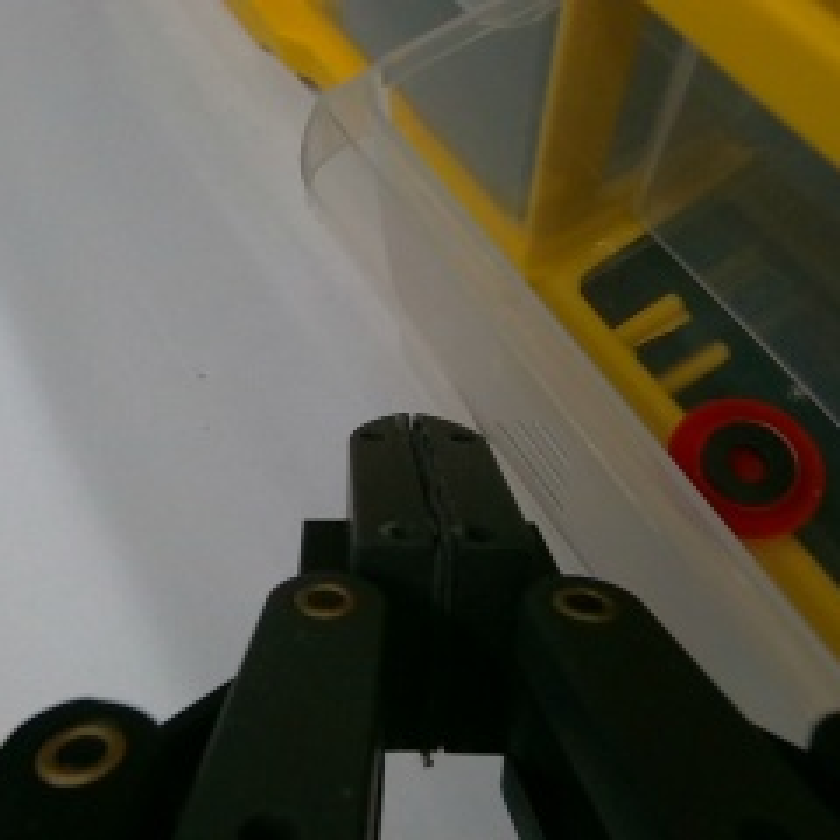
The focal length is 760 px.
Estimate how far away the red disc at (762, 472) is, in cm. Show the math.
Real size ≈ 3.0 cm
Edges: (706, 403), (803, 523)
Size in pixels = √((803 - 706)² + (523 - 403)²) = 154 px
Distance = focal length × real size / size in pixels = 760 × 3.0 / 154 = 14.8 cm
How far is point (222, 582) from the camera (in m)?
0.19
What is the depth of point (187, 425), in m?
0.21
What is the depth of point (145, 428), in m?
0.21
